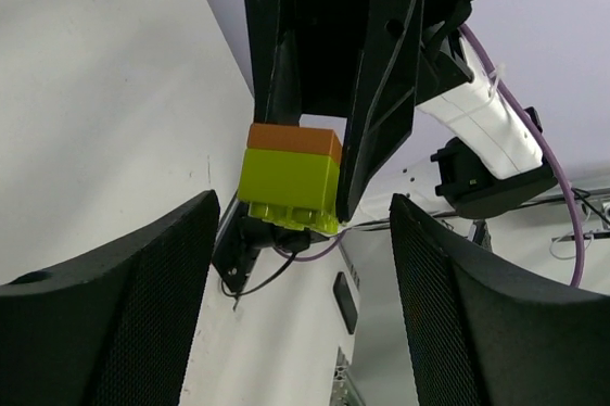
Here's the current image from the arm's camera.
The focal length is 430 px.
**Question:** For the next grasp on the orange brick, shift left or shift right? Answer in a sentence.
**Answer:** The lateral correction needed for the orange brick is to the left.

**Question:** how far is the lime green lego near (290, 188) off the gripper centerline, left or right? Answer in a sentence.
**Answer:** For the fingers to line up with the lime green lego near (290, 188), the hand should shift 0.4 cm left.

**Question:** Tell me how much farther the gripper must advance to line up with the orange brick. Answer in a sentence.
**Answer:** The along-axis distance from the fingertips to the orange brick works out to 2.1 cm.

